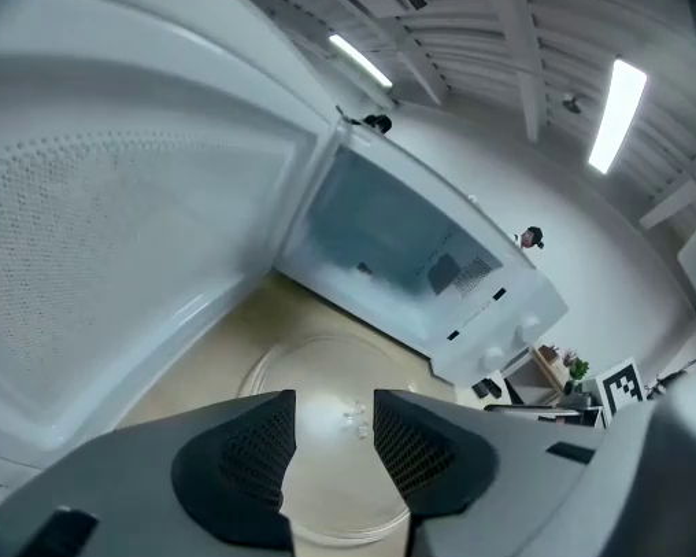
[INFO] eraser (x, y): Not visible
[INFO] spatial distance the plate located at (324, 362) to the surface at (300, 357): 3.3 centimeters
